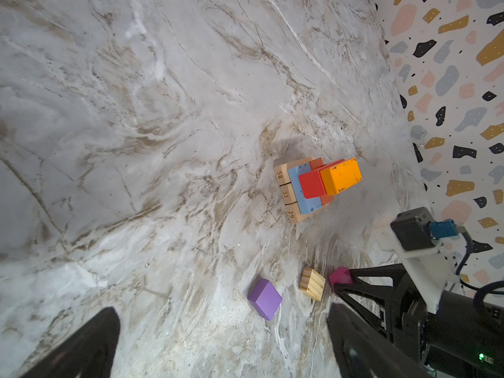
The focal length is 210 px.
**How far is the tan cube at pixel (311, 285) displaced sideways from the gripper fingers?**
Right: 11.4 centimeters

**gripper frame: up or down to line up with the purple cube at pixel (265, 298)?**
Down

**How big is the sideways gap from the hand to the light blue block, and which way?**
Right: 11.2 centimeters

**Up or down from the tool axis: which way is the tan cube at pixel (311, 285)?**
Down

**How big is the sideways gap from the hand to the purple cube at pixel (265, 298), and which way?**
Right: 4.6 centimeters

